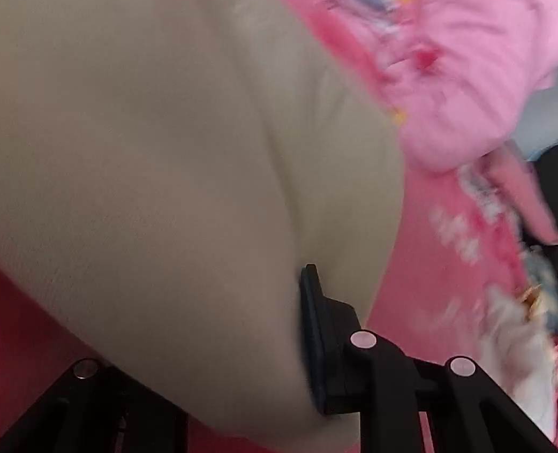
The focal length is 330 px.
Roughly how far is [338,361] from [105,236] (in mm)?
63

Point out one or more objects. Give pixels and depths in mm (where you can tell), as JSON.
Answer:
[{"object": "garment", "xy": [88, 88]}, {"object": "puffy quilt", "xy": [479, 23], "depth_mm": 303}]

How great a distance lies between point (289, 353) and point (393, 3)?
0.527 m

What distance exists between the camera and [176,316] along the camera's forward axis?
67 mm

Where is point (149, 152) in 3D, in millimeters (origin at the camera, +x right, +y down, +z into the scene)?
(-32, -18, 77)

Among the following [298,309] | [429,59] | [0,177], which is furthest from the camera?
[429,59]

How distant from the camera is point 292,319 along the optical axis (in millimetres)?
93

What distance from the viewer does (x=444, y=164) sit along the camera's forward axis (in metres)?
0.394

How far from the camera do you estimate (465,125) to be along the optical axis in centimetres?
35.2

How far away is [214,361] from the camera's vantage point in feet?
0.228

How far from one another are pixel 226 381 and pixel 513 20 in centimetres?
47.3

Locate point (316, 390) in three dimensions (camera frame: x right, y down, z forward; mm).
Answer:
(10, 42, 77)

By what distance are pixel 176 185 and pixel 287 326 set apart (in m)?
0.048

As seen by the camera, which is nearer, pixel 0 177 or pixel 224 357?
pixel 0 177

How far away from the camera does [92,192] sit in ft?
0.201

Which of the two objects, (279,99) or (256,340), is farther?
(279,99)

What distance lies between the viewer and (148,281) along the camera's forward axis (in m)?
0.064

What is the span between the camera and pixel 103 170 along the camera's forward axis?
6.5 centimetres
